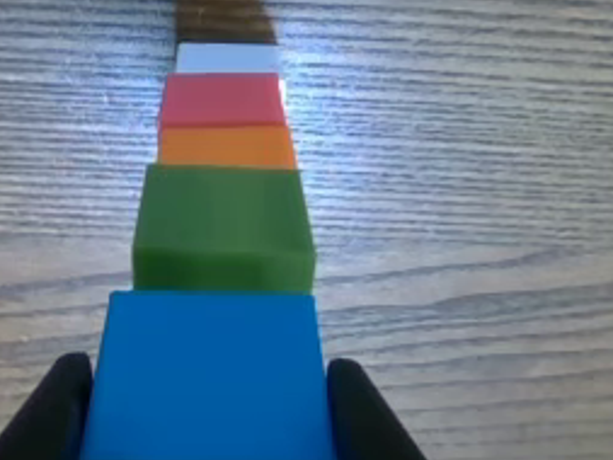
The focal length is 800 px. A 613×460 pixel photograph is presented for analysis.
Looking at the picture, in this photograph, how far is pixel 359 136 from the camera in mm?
217

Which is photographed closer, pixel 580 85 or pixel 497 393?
pixel 580 85

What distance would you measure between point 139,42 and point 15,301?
9.1cm

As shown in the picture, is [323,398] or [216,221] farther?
[216,221]

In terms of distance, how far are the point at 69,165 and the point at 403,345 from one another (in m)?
0.12

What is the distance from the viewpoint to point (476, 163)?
0.22m

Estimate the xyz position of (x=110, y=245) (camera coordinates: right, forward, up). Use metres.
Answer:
(-0.057, 0.226, -0.005)

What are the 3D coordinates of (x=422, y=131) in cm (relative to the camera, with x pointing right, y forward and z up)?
(3.1, 21.8, 2.7)

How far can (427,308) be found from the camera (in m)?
0.25

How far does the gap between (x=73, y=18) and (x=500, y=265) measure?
140 millimetres

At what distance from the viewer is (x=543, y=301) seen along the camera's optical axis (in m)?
0.25

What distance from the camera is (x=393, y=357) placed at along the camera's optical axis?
25.7 centimetres

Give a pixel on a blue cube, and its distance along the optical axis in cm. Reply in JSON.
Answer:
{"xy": [207, 424], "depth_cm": 8.3}

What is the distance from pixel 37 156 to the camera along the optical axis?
20.9 centimetres

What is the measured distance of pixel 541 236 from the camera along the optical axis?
238 millimetres

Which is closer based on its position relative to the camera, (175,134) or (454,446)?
(175,134)

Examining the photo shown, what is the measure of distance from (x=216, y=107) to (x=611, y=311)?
0.15m

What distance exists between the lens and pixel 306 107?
0.21m
